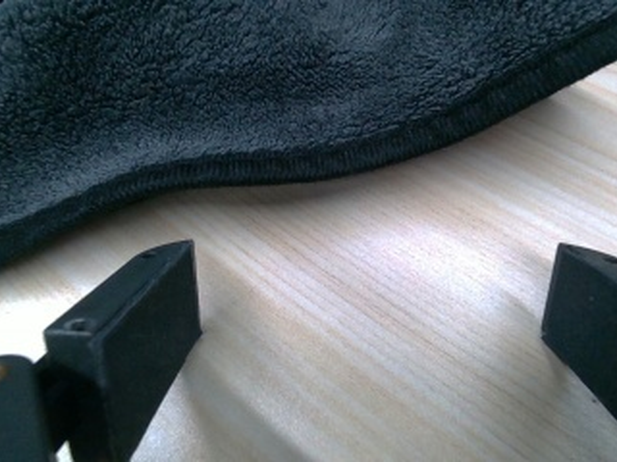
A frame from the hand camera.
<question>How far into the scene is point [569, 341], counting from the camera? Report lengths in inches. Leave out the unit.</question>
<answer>3.1</answer>
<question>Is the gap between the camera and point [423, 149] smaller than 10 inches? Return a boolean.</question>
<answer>true</answer>
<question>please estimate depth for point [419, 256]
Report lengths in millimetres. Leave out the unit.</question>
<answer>108</answer>
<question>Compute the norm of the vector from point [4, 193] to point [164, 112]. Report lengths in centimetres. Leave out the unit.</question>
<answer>4.3</answer>
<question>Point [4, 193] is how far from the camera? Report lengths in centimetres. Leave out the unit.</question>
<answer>10.4</answer>
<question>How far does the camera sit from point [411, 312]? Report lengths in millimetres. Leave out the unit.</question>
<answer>100</answer>
